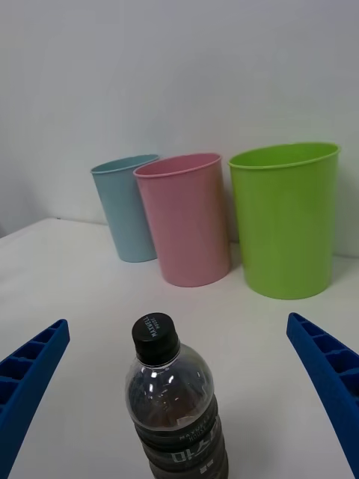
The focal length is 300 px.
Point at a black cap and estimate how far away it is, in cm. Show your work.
Position in the image: (155, 337)
Opposite edges: (149, 313), (162, 364)
Size in the image = √((162 − 149)² + (364 − 313)²) = 53 px
True size ≈ 3.6 cm
Distance from the camera = focal length × true size ÷ size in the image = 300 × 3.6 ÷ 53 = 20.4 cm
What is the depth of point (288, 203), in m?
0.409
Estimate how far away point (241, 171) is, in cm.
42.2
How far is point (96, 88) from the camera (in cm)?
74.0
